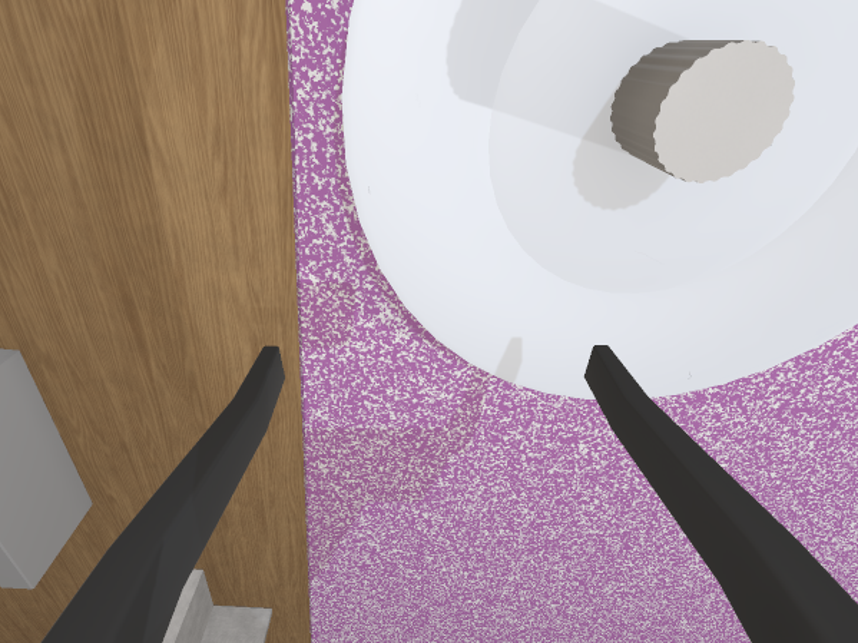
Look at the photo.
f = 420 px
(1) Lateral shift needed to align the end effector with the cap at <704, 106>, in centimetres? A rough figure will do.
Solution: 7 centimetres to the right
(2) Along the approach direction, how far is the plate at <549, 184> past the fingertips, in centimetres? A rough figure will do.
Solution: approximately 5 centimetres
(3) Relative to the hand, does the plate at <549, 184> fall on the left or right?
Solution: right
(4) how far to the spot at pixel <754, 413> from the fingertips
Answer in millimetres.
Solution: approximately 204 millimetres
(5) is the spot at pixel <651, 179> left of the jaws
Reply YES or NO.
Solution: NO
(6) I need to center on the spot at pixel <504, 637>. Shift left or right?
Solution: right
